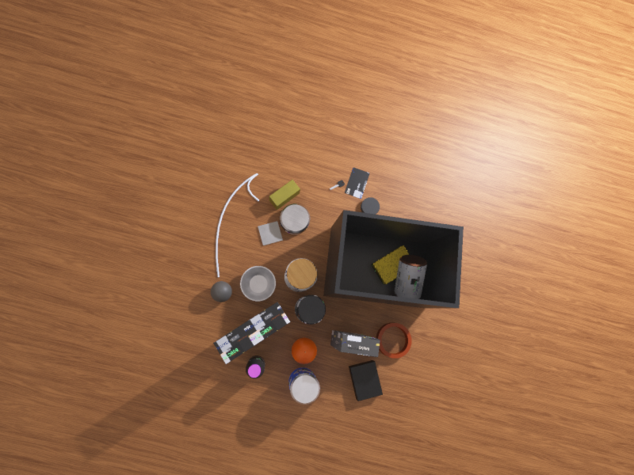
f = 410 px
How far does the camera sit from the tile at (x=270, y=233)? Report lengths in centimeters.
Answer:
Approx. 117.4 centimeters
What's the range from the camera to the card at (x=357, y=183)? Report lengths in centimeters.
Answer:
Approx. 123.1 centimeters
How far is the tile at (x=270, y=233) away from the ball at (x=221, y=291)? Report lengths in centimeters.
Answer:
Approx. 21.6 centimeters
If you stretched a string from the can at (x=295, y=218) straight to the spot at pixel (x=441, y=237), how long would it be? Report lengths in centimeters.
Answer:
Approx. 40.5 centimeters
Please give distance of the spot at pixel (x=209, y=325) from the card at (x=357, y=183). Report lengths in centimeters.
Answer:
Approx. 58.8 centimeters
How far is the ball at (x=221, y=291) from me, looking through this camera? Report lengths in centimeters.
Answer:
Approx. 108.2 centimeters
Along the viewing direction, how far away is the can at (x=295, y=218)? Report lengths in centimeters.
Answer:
Approx. 115.8 centimeters
